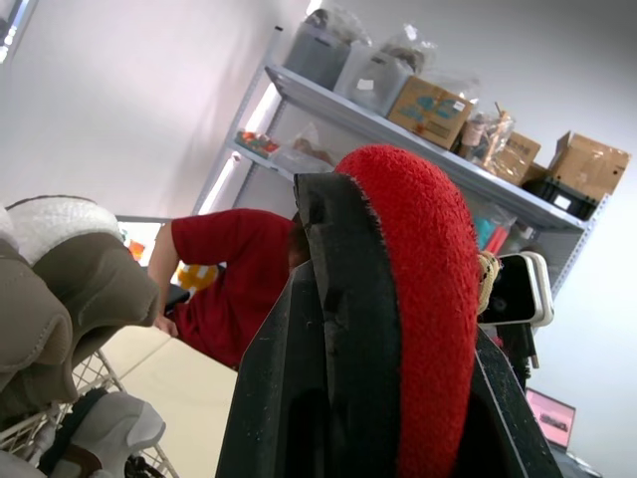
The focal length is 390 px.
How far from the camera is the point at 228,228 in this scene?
104.8cm

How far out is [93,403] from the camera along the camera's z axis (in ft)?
0.91

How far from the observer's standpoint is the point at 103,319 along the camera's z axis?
236 millimetres

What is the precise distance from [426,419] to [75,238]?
25.2cm

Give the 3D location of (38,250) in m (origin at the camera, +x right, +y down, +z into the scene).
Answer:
(-0.166, 0.009, 0.226)

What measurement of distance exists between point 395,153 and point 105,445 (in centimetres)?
29.4

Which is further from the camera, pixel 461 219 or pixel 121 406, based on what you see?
pixel 121 406

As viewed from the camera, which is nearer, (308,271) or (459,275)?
(459,275)

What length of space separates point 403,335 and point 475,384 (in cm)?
1.7

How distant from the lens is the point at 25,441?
0.22 metres

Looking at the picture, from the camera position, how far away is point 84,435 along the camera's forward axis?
0.26 m

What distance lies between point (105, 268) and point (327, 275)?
0.754 feet

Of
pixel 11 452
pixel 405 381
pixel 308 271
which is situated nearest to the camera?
pixel 405 381

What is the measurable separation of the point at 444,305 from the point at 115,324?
9.61 inches

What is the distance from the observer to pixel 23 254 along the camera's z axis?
8.69 inches

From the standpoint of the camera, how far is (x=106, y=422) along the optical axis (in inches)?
10.61

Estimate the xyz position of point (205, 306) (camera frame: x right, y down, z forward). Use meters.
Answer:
(-0.338, 0.204, 1.134)

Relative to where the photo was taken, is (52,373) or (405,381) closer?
(405,381)

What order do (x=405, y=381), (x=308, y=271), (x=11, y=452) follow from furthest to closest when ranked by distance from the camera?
(x=11, y=452), (x=308, y=271), (x=405, y=381)

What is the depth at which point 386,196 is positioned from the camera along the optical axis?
66 millimetres

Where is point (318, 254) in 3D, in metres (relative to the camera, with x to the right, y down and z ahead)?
(0.000, 0.003, 0.064)

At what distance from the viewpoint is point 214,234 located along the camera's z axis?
1.04 meters
